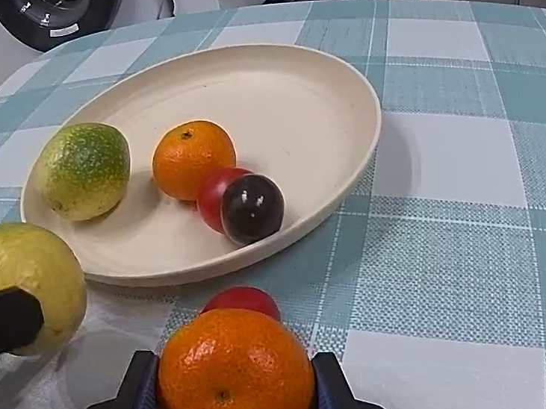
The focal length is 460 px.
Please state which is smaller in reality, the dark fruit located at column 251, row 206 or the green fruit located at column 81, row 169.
dark fruit
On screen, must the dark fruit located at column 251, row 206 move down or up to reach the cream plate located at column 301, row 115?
up
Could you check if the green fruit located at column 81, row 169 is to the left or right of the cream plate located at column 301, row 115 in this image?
left
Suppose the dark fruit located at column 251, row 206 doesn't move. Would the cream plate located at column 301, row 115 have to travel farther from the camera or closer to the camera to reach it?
closer
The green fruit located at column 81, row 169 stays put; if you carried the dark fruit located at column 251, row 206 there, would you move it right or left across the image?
left
